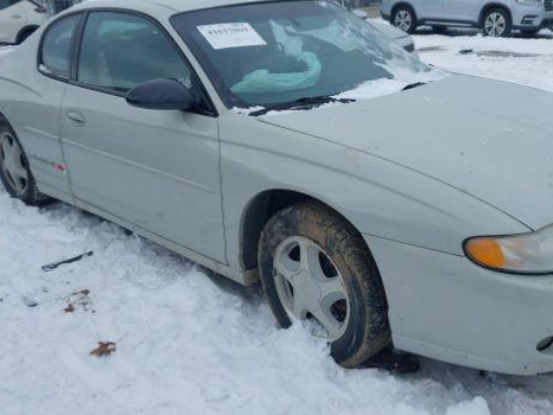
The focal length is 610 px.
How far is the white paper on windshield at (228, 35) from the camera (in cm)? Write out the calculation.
Endpoints: (197, 26), (267, 44)
Actual size ≈ 37.8 cm
Size in pixels = √((267 - 197)² + (44 - 26)²) = 72 px
Depth = focal length × actual size / size in pixels = 610 × 37.8 / 72 = 320.2 cm
